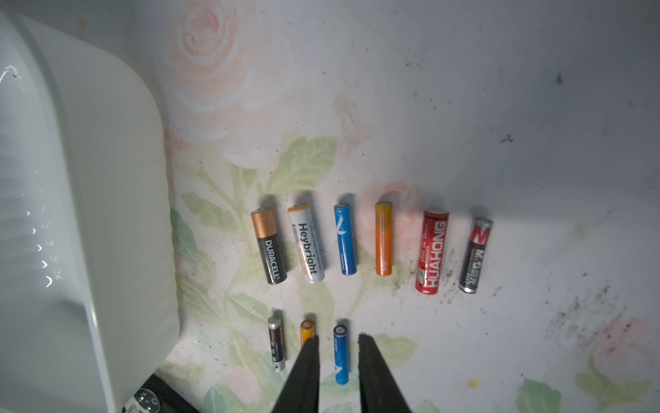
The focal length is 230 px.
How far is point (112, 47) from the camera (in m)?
0.152
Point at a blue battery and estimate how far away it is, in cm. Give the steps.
Location: (341, 360)
Endpoints: (340, 324), (342, 384)
Span in the image = √((342 − 340)² + (384 − 324)²) = 60 px
Actual span ≈ 4.7 cm
Depth = focal length × actual span ÷ span in the image = 230 × 4.7 ÷ 60 = 18.0 cm
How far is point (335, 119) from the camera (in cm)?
13.7
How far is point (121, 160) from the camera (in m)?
0.126
